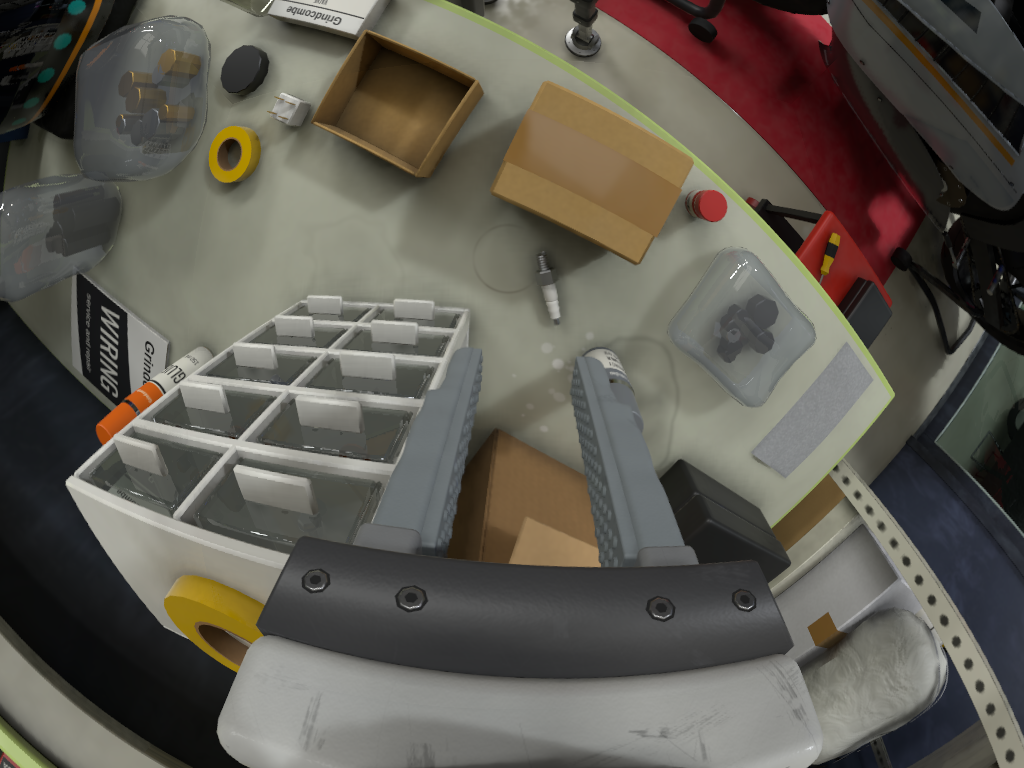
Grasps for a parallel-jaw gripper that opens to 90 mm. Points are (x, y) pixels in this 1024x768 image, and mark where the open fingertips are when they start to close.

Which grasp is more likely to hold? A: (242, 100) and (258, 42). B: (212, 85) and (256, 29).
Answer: A

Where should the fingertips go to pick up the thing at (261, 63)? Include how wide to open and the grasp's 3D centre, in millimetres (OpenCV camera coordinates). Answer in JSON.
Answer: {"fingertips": [[233, 103], [262, 39]], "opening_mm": 78, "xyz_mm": [-286, -338, 291]}

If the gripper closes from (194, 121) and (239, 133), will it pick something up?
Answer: No

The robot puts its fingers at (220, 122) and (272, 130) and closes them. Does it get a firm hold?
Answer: No

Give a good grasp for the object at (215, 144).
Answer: [[233, 190], [242, 117]]

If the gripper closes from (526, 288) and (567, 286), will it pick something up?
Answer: Yes

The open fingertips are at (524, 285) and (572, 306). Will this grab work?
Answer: Yes

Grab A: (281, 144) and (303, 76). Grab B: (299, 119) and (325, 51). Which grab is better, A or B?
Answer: A

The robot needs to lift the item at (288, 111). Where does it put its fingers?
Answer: [[282, 87], [314, 131]]

